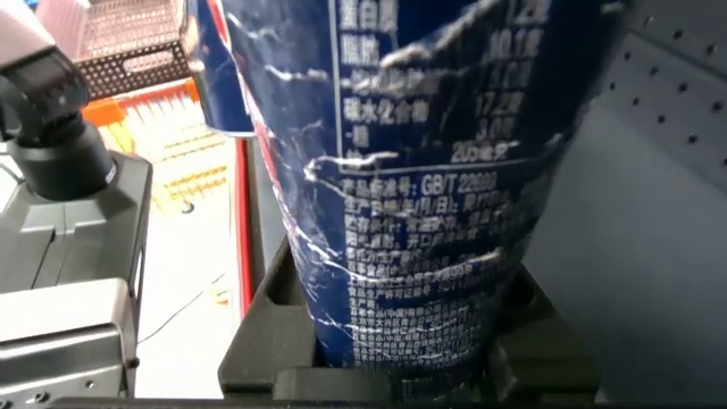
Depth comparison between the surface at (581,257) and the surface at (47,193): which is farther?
The surface at (47,193)
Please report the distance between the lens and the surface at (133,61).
About 0.581 m
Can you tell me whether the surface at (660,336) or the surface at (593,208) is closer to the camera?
The surface at (660,336)
